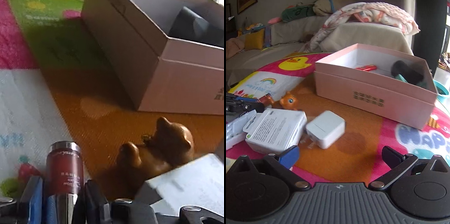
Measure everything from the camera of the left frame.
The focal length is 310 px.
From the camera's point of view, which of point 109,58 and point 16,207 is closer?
point 16,207

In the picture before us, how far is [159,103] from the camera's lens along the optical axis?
0.258 m

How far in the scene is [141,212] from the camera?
0.302ft

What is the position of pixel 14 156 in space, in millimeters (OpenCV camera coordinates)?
(-58, 27, 179)

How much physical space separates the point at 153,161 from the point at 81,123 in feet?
0.220

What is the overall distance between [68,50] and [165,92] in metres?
0.112

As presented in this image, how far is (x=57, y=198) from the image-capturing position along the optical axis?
122 millimetres

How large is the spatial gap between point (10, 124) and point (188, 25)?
28.3cm

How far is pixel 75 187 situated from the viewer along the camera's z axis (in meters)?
0.130

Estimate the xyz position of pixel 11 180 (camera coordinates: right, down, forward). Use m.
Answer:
(-0.055, 0.038, 0.164)

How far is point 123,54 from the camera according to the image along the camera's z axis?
281 mm

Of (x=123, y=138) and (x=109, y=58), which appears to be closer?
(x=123, y=138)

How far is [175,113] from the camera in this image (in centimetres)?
27.3

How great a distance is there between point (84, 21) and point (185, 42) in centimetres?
18.5

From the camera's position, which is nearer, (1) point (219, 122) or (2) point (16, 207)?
(2) point (16, 207)

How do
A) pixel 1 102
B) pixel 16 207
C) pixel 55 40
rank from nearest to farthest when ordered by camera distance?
pixel 16 207
pixel 1 102
pixel 55 40

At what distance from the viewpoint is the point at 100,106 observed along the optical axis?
24.8 cm

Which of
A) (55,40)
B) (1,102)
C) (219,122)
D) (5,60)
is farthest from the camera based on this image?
(55,40)

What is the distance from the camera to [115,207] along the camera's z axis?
0.339ft

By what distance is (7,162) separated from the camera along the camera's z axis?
173mm

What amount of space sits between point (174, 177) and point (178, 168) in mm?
11

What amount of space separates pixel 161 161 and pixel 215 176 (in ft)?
0.123

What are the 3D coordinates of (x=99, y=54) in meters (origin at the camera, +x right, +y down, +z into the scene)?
(-0.012, -0.059, 0.319)
